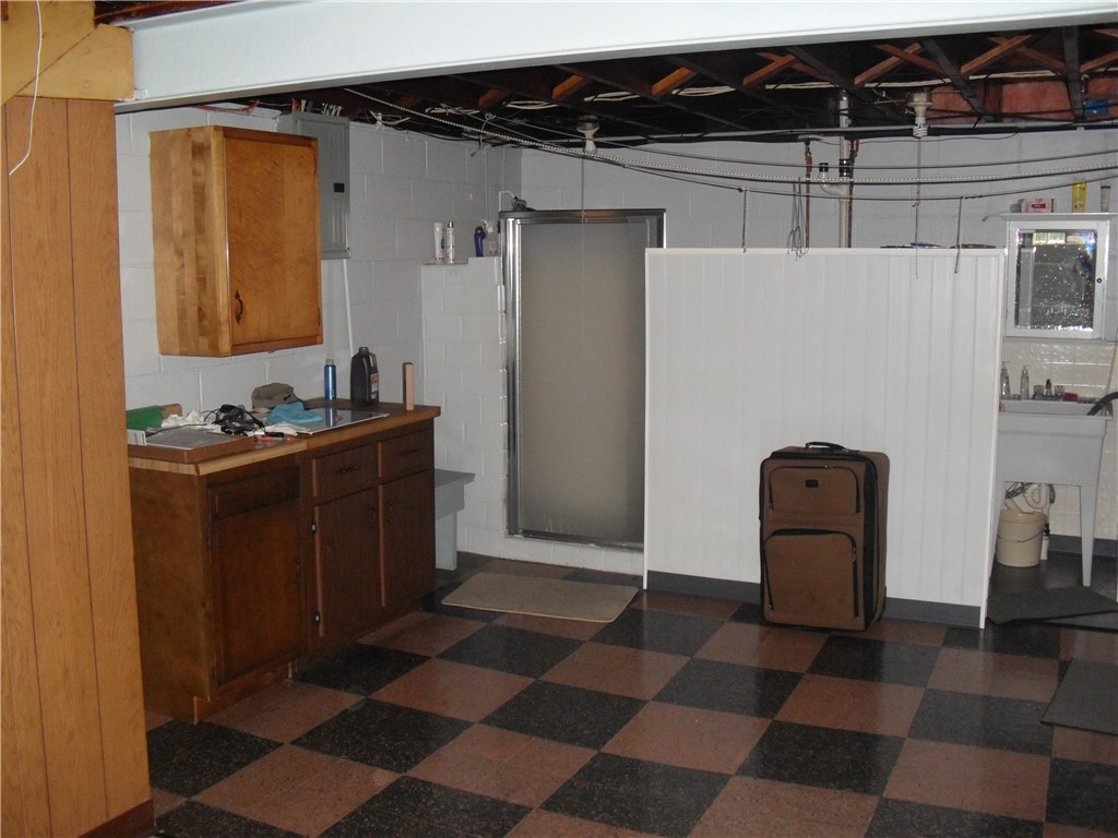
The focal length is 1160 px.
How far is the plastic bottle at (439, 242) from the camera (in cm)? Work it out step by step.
Edge pixels: (438, 221), (440, 263)
Physical size ≈ 21.7 cm
Size in the image = √((440 − 438)² + (263 − 221)²) = 42 px
Depth = focal length × physical size ÷ size in the image = 1160 × 21.7 ÷ 42 = 599.3 cm
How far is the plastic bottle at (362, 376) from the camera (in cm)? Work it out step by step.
Edge pixels: (364, 346), (364, 406)
Physical size ≈ 27.3 cm
Size in the image = 406 − 346 = 60 px
Depth = focal length × physical size ÷ size in the image = 1160 × 27.3 ÷ 60 = 527.8 cm
